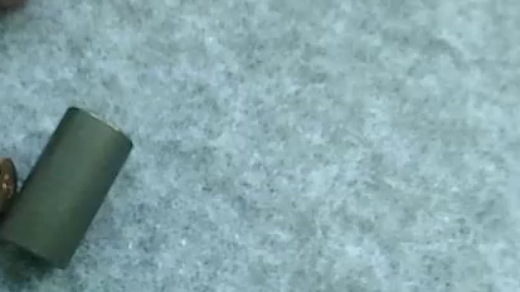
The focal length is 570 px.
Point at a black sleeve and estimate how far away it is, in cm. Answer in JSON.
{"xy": [66, 188], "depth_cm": 12.4}
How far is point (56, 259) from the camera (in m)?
0.124
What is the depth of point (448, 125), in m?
0.144
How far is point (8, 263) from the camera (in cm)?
13.7
